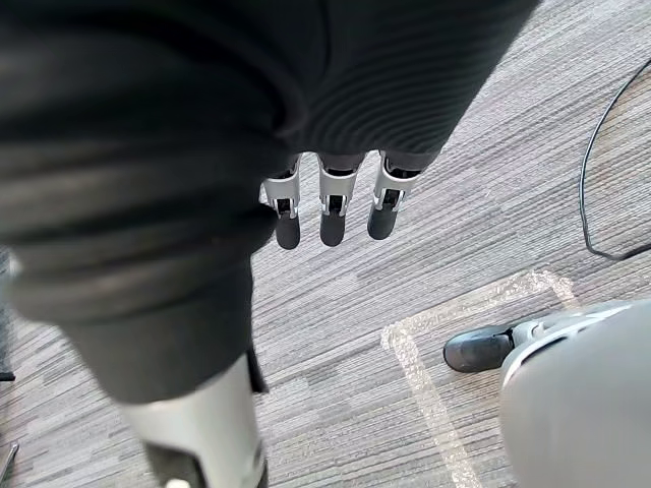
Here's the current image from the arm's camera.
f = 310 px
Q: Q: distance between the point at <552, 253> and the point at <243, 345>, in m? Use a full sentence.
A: The straight-line distance between the point at <552, 253> and the point at <243, 345> is 0.596 m.
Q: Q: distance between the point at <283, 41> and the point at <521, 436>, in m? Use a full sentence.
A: The straight-line distance between the point at <283, 41> and the point at <521, 436> is 0.233 m.
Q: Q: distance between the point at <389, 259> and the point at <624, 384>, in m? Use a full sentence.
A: The straight-line distance between the point at <389, 259> and the point at <624, 384> is 0.473 m.
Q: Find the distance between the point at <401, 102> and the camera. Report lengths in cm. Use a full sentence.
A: The estimated depth of the point at <401, 102> from the camera is 6.5 cm.
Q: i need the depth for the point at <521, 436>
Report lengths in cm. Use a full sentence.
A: The point at <521, 436> sits 18.1 cm from the camera.
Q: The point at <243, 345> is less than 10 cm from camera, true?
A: yes
